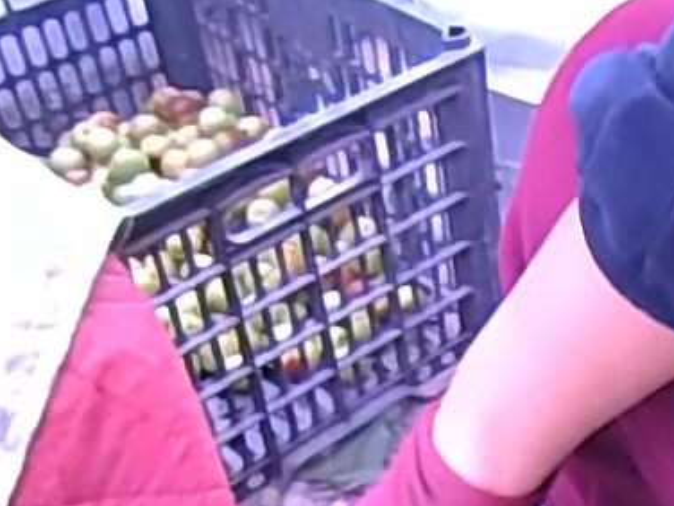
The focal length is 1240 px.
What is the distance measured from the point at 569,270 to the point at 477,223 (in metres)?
0.594

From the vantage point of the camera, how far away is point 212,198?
0.815 m

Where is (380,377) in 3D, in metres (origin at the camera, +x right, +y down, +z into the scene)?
(0.037, 0.103, 1.028)

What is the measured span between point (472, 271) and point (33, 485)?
0.503m

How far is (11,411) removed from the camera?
58.2cm

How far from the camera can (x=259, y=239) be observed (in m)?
0.869

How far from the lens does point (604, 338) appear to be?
38.8 centimetres

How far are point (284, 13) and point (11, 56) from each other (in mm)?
279

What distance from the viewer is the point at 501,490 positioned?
1.348ft

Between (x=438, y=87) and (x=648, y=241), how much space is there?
558 millimetres

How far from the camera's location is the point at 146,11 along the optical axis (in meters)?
1.279

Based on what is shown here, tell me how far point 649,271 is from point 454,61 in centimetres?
55.2

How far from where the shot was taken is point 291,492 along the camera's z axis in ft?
3.189

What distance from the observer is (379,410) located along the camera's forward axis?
1008 millimetres

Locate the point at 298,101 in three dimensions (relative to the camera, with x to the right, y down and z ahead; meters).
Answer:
(-0.034, -0.141, 1.177)

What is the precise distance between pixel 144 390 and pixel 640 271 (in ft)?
1.070

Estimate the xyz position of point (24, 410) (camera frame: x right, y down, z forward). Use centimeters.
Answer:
(-13.8, 7.1, 58.6)

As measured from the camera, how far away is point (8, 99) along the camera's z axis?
1.244 metres
